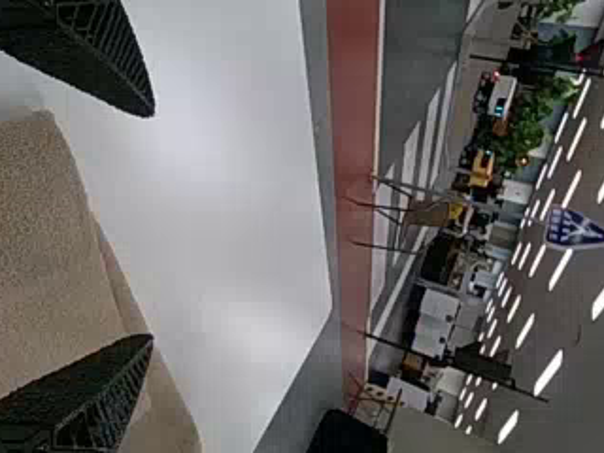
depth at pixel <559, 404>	4.75 meters
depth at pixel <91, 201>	0.33 meters
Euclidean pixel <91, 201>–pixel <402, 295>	6.96 meters
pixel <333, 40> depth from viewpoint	2.48 meters
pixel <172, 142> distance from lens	0.39 meters
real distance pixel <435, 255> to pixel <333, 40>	6.46 meters
